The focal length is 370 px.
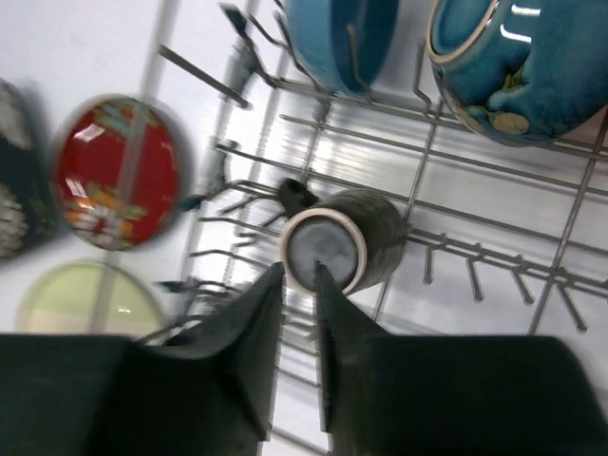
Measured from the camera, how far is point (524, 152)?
0.277 meters

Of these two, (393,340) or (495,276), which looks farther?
(495,276)

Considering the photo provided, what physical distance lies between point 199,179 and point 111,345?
35.4cm

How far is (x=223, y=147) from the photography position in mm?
284

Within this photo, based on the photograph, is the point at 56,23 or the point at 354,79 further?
the point at 56,23

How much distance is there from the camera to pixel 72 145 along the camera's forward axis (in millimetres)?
402

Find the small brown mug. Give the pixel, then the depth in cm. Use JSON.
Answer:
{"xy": [348, 249], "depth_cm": 18.8}

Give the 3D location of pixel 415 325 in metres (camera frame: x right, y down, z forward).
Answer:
(0.091, 0.087, 0.325)

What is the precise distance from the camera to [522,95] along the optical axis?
189 millimetres

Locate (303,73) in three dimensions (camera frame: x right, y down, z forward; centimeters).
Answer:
(-0.7, -13.0, 31.9)

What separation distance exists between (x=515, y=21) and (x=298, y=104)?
202mm

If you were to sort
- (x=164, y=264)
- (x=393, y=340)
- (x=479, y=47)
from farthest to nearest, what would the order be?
(x=164, y=264) > (x=479, y=47) > (x=393, y=340)

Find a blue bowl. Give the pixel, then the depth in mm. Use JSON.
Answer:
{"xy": [337, 38], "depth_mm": 213}

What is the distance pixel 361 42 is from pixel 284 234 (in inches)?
5.77

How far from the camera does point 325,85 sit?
0.814 ft

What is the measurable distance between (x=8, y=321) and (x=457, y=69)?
1.860ft

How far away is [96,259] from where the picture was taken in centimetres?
41.7

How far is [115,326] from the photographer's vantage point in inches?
16.00

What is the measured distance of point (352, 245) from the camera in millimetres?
188
